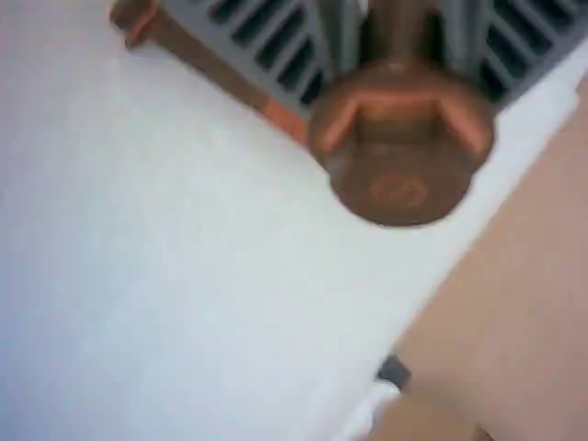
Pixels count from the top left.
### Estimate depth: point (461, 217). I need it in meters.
0.231

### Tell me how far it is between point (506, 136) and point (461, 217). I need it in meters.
0.048

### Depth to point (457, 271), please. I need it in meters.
0.230

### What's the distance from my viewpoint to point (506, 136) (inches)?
8.8

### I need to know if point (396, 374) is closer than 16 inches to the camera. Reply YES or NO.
YES

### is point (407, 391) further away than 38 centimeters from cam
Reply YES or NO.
NO

